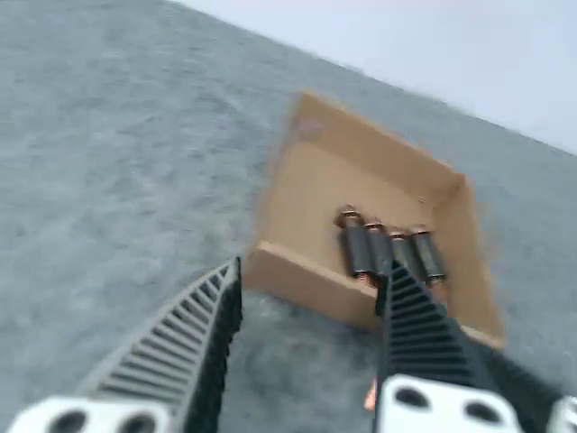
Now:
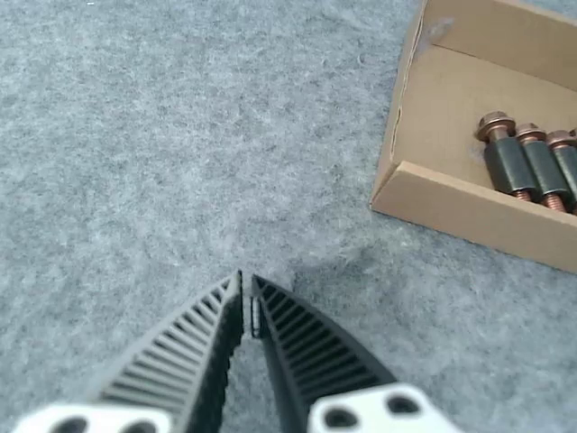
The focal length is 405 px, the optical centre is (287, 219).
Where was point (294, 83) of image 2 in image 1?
[178, 155]
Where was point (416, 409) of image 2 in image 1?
on the gripper
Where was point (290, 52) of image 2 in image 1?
[177, 124]
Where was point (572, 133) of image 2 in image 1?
[406, 230]
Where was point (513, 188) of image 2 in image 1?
[355, 269]
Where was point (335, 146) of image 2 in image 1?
[211, 217]
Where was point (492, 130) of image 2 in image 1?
[345, 219]
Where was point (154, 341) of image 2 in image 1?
on the gripper
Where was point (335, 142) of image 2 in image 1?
[211, 213]
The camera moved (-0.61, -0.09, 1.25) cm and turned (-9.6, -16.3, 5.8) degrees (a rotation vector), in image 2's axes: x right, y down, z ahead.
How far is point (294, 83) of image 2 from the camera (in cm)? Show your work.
Match in image 1: (178, 155)
Lens distortion: small
Without the rotation = (178, 155) rotated by (9.6, 16.3, -5.8) degrees = (285, 92)
Disparity in x = 285 - 294 = -9 px, too small to triangulate
Estimated depth ≈ 23.2 cm
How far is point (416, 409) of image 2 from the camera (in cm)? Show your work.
Match in image 1: it moves with the camera, so can't triangulate
Estimated depth ≈ 7.6 cm
